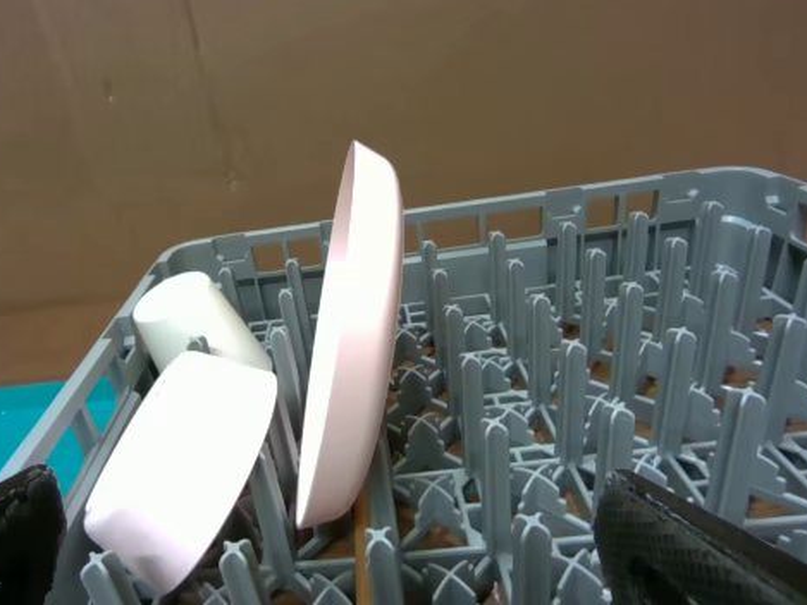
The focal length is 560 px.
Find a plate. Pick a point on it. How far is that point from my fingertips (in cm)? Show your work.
Where the fingertips would meet: pixel (326, 498), depth: about 9.5 cm
Plate: pixel (357, 332), depth: about 19.7 cm
Forward = object depth - fingertip depth = 19.7 - 9.5 = 10.2 cm
Right of the fingertips: about 1.1 cm
Down from the fingertips: about -2.1 cm
Distance = sqrt(forward^2 + right^2 + down^2) = sqrt(10.2^2 + 1.1^2 + (-2.1)^2) = 10.5 cm
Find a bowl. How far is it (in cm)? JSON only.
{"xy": [184, 449], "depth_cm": 24.3}
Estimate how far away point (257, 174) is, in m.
0.59
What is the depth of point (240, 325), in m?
0.38
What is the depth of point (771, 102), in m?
0.52
